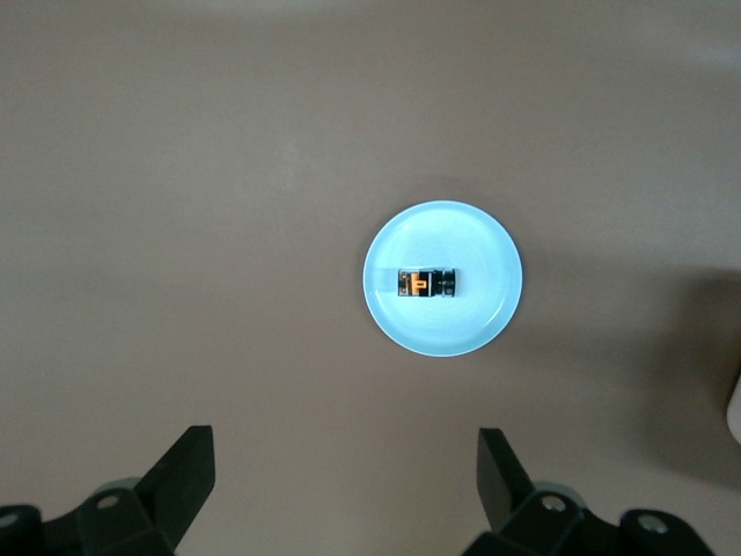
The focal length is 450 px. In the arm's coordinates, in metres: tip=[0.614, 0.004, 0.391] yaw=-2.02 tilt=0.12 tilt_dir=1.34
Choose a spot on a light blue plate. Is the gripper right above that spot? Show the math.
Light blue plate: pixel (435, 234)
Where the gripper would land: (402, 297)
Error right in the picture ≈ 0.041 m
Error up in the picture ≈ 0.075 m
Picture right, in the arm's axes = (cos(yaw), sin(yaw)) = (cos(-2.02), sin(-2.02)) = (-0.434, -0.901)
Picture up, in the arm's axes = (-sin(yaw), cos(yaw)) = (0.901, -0.434)
Move = error right * picture right + error up * picture up = 0.041 * (-0.434, -0.901) + 0.075 * (0.901, -0.434) = (0.050, -0.069) m
New position = tip + move = (0.614, 0.004) + (0.050, -0.069) = (0.664, -0.065) m
Distance to move = sqrt(0.050^2 + (-0.069)^2) = 0.085 m
Lined up (within 0.02 m)? 0.085 >= 0.02, so no
